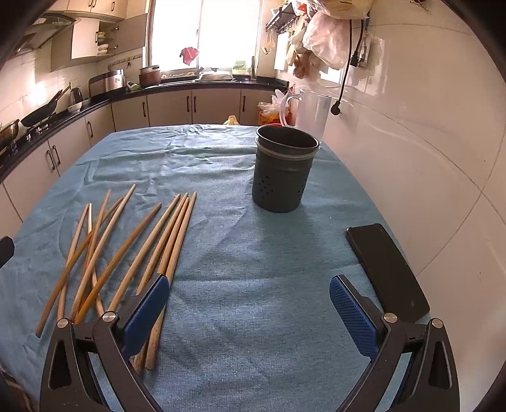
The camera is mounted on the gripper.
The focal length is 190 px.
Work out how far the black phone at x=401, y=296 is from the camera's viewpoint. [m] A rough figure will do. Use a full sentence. From the lens, the black phone at x=401, y=296 is about 0.17 m away.
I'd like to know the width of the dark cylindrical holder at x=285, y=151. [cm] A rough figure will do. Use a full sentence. The span of the dark cylindrical holder at x=285, y=151 from edge to edge is 7 cm.
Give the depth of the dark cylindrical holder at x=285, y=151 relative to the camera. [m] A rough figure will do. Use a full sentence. The estimated depth of the dark cylindrical holder at x=285, y=151 from the camera is 0.21 m.
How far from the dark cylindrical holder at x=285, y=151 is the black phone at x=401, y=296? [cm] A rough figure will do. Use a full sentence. As the crow flies, the black phone at x=401, y=296 to the dark cylindrical holder at x=285, y=151 is 23 cm.
